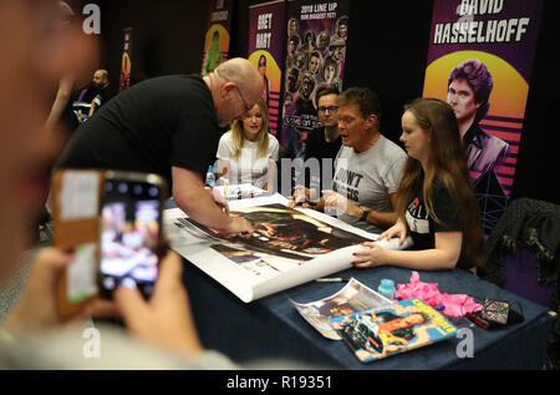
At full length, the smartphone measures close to 0.16 m.
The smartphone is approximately 0.08 m in width.
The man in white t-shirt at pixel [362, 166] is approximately 0.54 m in width.
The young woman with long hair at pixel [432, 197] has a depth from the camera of 1.83 m.
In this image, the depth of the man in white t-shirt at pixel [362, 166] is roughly 2.60 m.
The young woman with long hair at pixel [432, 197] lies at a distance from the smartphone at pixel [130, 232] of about 1.36 m.
